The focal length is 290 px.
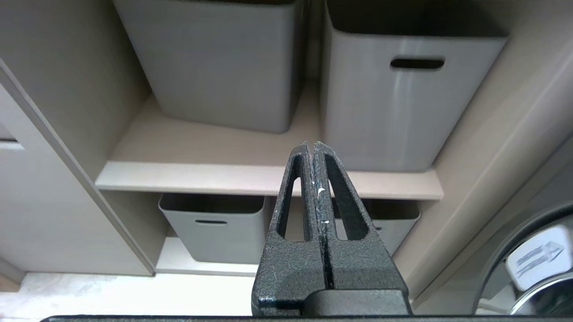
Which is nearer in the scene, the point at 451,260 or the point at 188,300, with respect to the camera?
the point at 451,260

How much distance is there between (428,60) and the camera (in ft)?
1.321

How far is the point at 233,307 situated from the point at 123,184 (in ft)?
1.521

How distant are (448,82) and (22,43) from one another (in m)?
0.612

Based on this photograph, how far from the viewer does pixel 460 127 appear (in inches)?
19.62

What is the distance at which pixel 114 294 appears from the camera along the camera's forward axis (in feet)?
2.674

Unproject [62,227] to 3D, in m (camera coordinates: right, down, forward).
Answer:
(-0.510, 0.153, 0.646)

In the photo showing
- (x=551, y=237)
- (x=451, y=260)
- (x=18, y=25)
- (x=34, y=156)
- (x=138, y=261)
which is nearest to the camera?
(x=551, y=237)

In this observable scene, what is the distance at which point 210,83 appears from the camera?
1.908ft

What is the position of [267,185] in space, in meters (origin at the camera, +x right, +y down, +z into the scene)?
(-0.040, 0.049, 0.561)

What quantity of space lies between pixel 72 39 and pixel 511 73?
69.1 centimetres

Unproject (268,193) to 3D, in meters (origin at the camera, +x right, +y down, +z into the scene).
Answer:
(-0.038, 0.064, 0.558)

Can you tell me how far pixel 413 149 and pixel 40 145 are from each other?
63.1 cm

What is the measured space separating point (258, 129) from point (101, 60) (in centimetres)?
34.4

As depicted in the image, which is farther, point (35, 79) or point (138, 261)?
point (138, 261)

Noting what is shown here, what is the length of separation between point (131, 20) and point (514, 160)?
66.0 cm

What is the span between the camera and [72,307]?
2.598 feet

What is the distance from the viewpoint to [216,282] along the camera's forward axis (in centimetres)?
84.3

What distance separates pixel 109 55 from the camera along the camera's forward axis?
60.1cm

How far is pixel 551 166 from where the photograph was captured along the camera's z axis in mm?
381

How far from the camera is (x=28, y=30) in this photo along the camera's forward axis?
41.7cm

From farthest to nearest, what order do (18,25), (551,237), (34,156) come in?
(34,156), (18,25), (551,237)

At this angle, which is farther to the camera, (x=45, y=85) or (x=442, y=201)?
(x=442, y=201)
